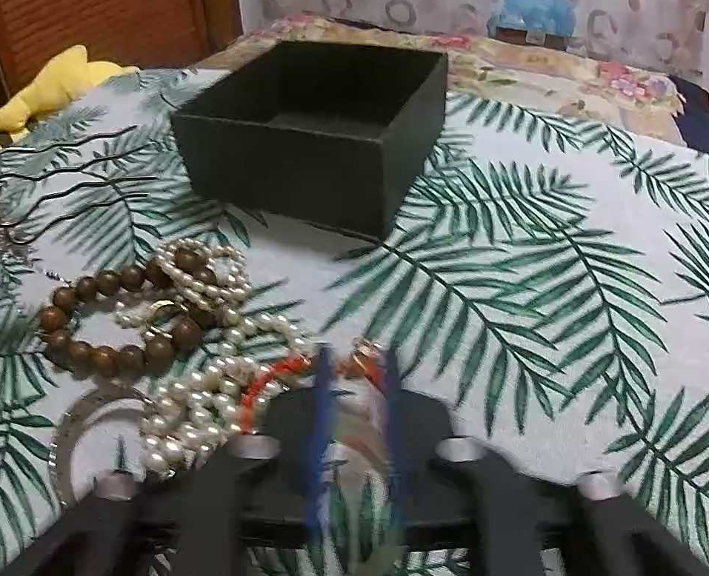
What's the distance to the point at column 278, row 228 from the camera position? Give it in inches.
about 9.5in
Find the depth of the point at column 386, row 124. Give it in inches.
about 12.1in
For this image, determine the depth of the point at column 573, row 246. Give it in inches.
about 8.6in
Depth estimate for the point at column 132, row 52, please. Give it in inches.
about 40.4in
Is the point at column 291, row 164 more distant from the camera than 6in? Reply YES or NO.
YES
